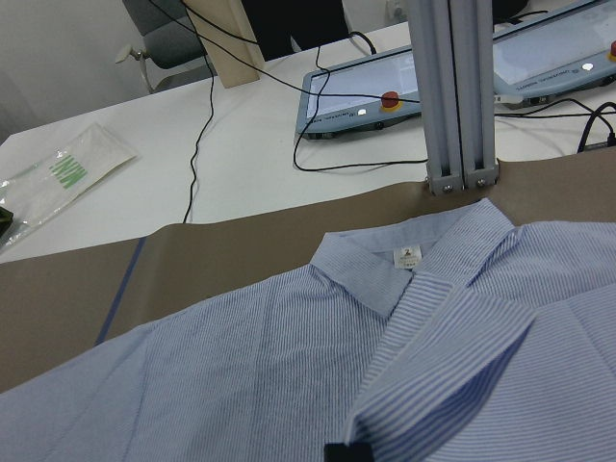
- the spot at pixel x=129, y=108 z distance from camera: 1.18 metres
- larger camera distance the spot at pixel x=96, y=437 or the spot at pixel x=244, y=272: The spot at pixel x=244, y=272
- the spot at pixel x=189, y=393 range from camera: 0.39 metres
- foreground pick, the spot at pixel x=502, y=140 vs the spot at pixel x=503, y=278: The spot at pixel x=503, y=278
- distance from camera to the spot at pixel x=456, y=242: 0.40 metres
